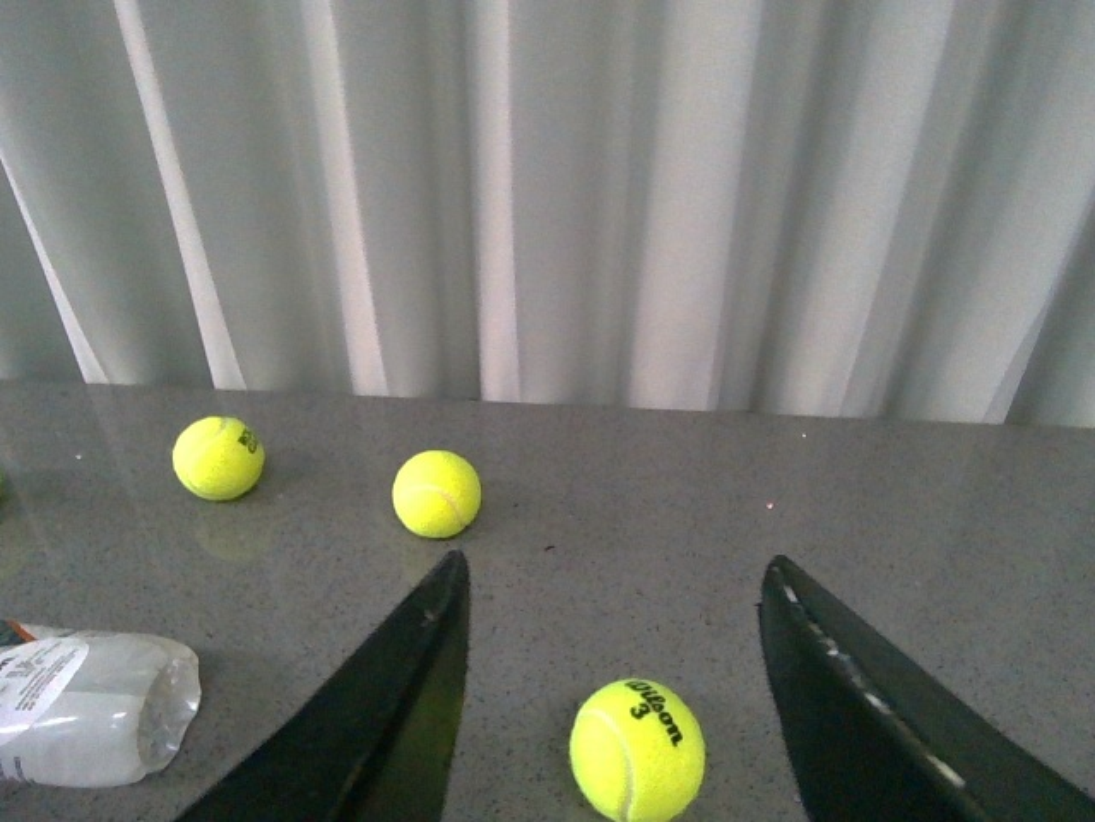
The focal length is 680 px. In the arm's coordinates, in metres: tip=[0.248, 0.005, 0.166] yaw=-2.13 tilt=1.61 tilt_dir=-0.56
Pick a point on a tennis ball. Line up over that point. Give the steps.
Tennis ball: pixel (637, 740)
Going straight down, the gripper lands: below the image
Gap right in the image ≈ 0.029 m
Gap up in the image ≈ 0.134 m
Image right, in the arm's axes = (cos(yaw), sin(yaw)) = (cos(-2.13), sin(-2.13)) = (-0.531, -0.848)
Image up, in the arm's axes = (-sin(yaw), cos(yaw)) = (0.848, -0.531)
Move = gap right × image right + gap up × image up = 0.029 × (-0.531, -0.848) + 0.134 × (0.848, -0.531) = (0.098, -0.096) m
Target = tip + move = (0.248, 0.005) + (0.098, -0.096) = (0.346, -0.091) m
Length of the move = √(0.098² + (-0.096)²) = 0.137 m
Already lined up (within 0.02 m)? 0.137 ≥ 0.02, so no
